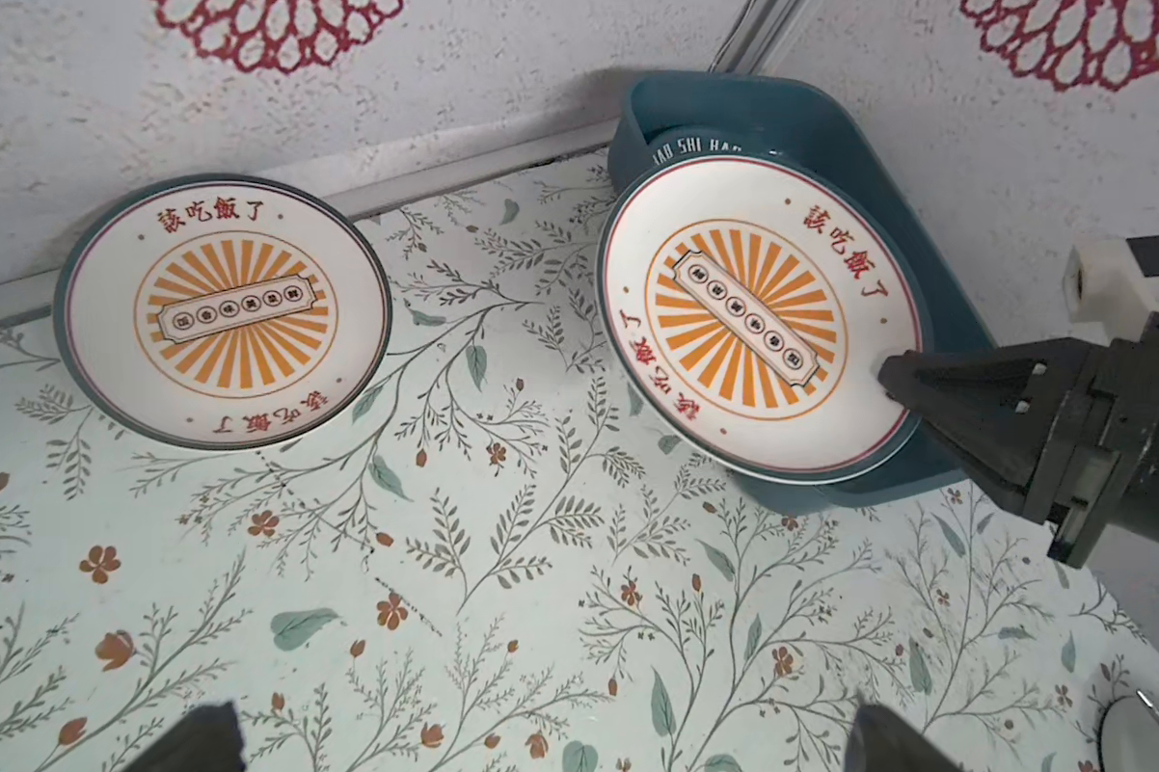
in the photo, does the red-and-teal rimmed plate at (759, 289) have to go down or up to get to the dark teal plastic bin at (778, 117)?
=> up
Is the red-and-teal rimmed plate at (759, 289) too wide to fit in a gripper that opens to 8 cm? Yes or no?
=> yes
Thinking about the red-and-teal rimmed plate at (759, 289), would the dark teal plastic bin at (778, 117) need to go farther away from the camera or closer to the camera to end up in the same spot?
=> closer
